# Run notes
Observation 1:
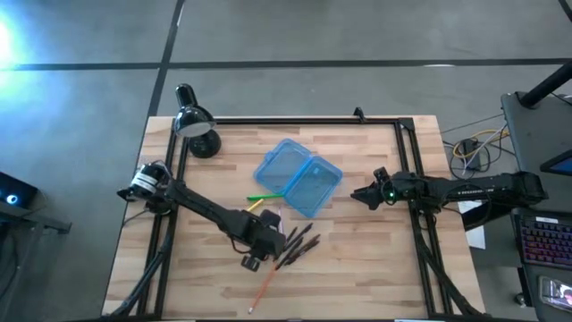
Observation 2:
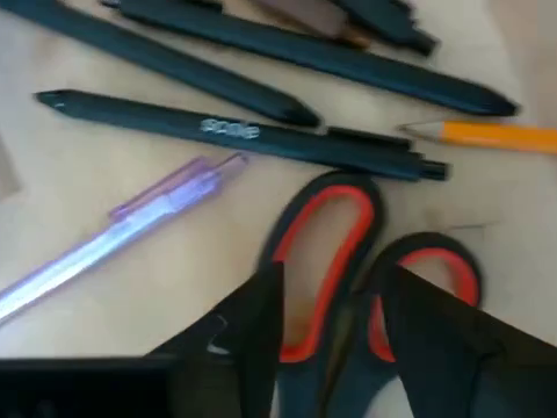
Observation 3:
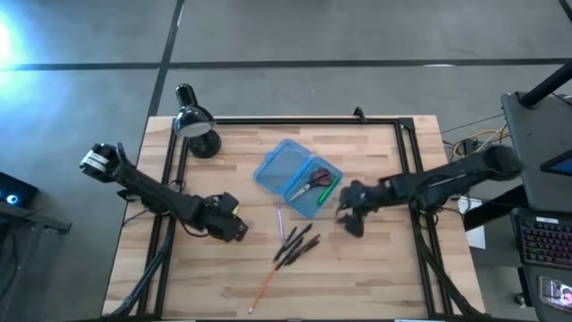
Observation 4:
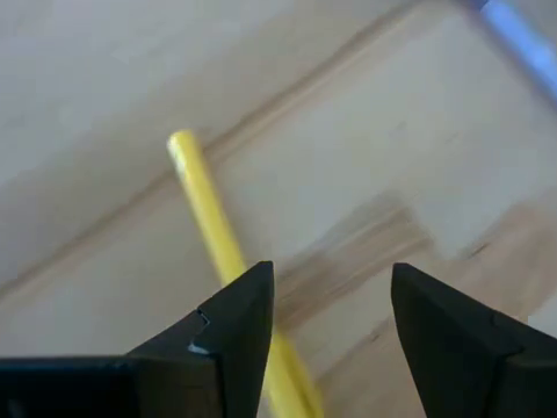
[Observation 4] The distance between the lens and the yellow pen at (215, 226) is 14.2 centimetres.
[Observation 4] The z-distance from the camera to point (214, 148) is 15.1 centimetres.
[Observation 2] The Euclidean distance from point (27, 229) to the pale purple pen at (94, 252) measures 2.9 centimetres.
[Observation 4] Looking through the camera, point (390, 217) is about 15.7 centimetres away.
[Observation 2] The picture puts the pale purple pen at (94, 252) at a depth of 14.4 centimetres.
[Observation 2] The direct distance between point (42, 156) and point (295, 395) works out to 12.8 centimetres.
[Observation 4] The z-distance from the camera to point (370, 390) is 14.9 centimetres.
